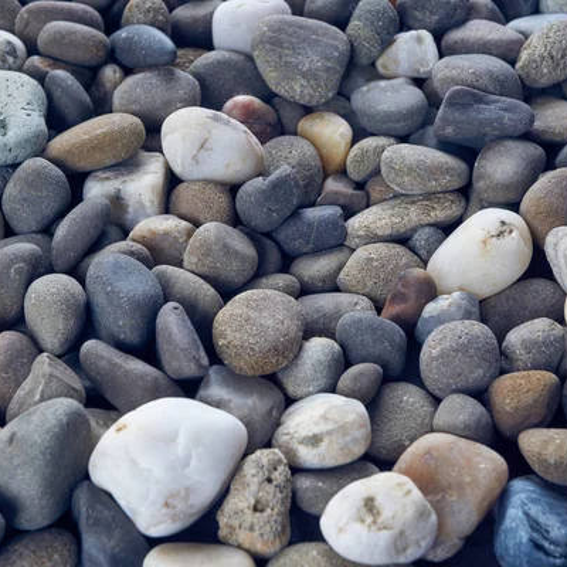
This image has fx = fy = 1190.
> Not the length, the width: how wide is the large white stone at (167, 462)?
about 60 mm
